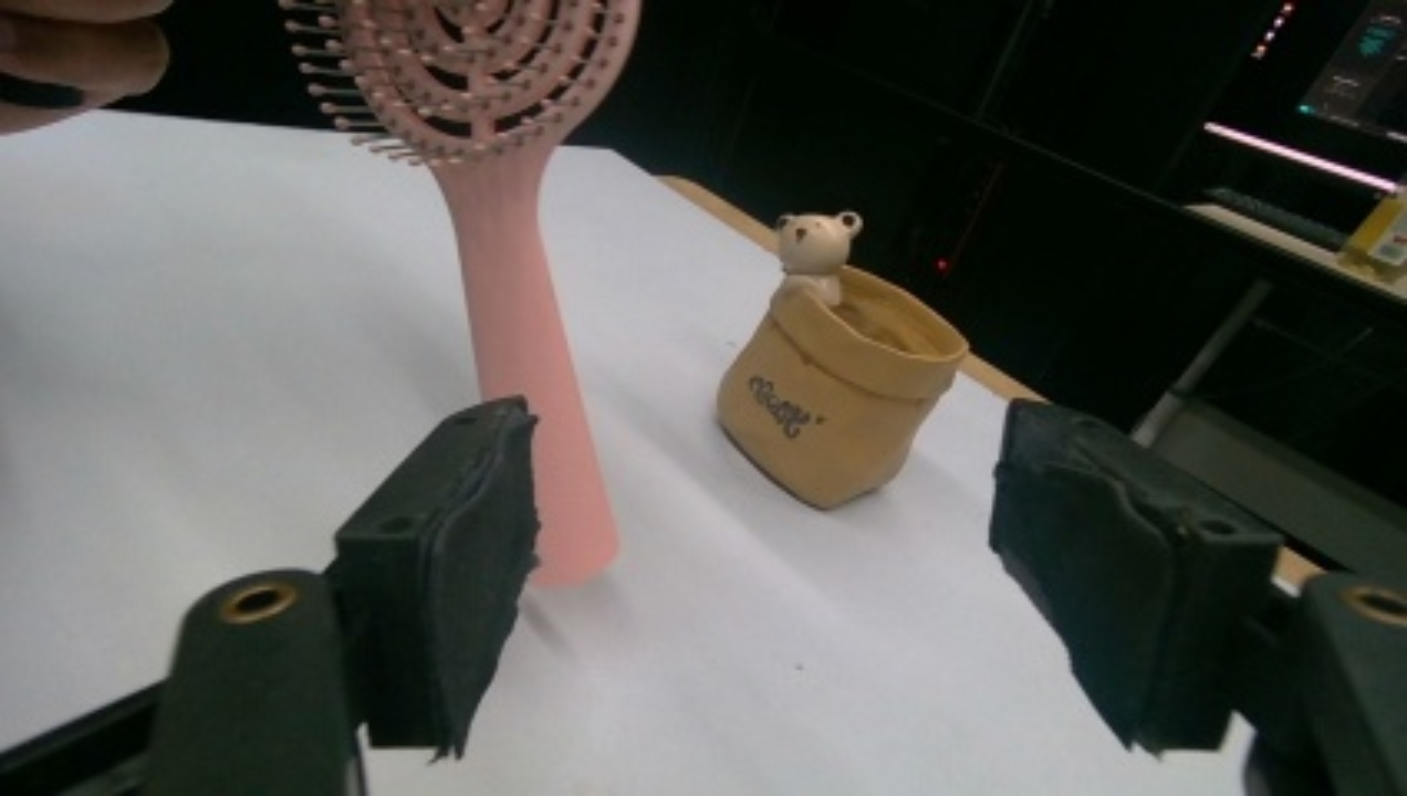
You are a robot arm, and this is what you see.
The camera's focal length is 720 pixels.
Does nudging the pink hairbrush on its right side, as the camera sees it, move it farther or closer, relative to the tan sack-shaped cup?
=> farther
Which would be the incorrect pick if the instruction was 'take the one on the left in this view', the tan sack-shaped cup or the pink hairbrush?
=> the tan sack-shaped cup
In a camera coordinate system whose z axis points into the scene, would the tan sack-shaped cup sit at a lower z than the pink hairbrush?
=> no
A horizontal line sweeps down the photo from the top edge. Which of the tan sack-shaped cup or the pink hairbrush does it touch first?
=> the pink hairbrush
